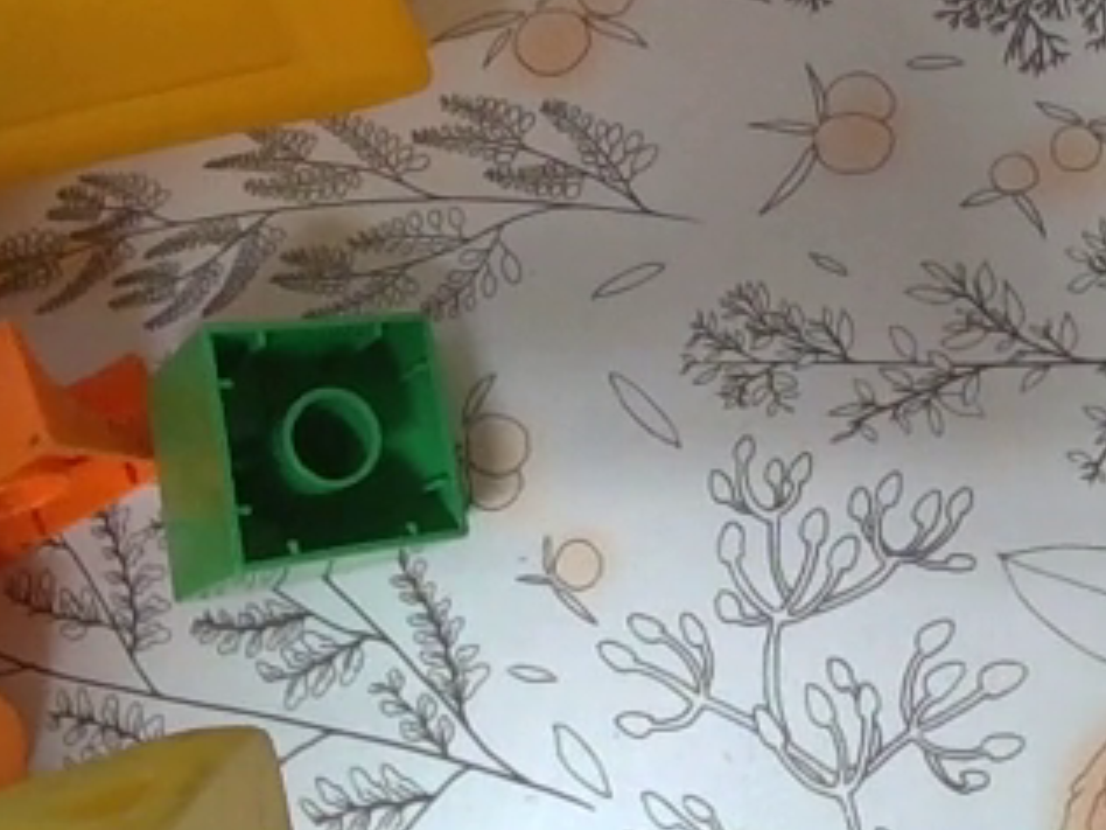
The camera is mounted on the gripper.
(1) If this photo were cropped to just its left half, would most of the square green brick at pixel (302, 439) survive the crop?
Solution: yes
(2) To shove the square green brick at pixel (302, 439) toward the middle of the image, which side of it do you press on, right or left?
Solution: left
